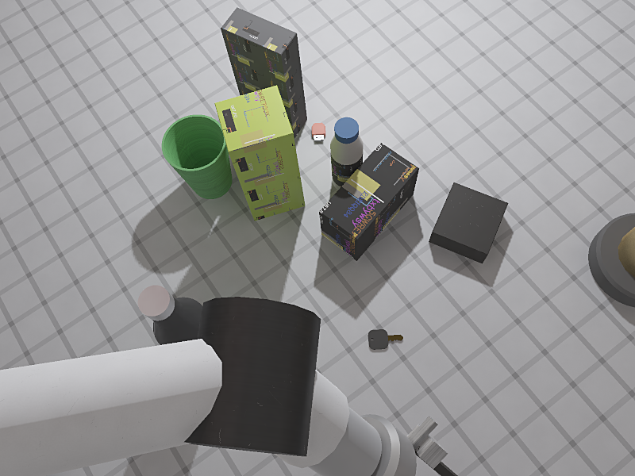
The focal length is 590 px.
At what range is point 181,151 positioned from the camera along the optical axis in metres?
0.800

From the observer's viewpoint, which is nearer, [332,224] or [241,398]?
[241,398]

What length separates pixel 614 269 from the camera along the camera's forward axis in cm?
73.5

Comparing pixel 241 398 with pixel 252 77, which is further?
pixel 252 77

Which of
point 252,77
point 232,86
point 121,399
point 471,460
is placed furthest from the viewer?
point 232,86

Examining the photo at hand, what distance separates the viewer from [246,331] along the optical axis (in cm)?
37.4

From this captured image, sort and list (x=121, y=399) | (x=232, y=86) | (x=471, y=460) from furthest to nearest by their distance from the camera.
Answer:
(x=232, y=86) > (x=471, y=460) > (x=121, y=399)

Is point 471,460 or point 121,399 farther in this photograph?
point 471,460

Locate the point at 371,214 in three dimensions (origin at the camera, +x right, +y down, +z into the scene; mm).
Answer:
(68, -29, 733)

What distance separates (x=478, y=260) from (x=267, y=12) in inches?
20.89

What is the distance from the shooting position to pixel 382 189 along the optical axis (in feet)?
2.444

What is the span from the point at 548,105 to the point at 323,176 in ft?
1.153

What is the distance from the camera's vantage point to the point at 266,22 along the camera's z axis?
71.4cm

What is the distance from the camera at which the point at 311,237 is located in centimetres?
81.0

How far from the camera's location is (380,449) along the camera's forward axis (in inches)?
17.78

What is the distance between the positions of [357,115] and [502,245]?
0.285 m

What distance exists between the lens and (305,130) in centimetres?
87.5

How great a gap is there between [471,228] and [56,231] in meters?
0.576

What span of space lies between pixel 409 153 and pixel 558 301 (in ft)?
0.943

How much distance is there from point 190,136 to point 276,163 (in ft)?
0.536

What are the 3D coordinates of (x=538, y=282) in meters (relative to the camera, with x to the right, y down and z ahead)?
(0.290, 0.058, 0.770)

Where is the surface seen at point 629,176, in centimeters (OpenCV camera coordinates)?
(43.5, -8.6, 82.0)

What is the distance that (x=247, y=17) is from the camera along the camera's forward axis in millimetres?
718
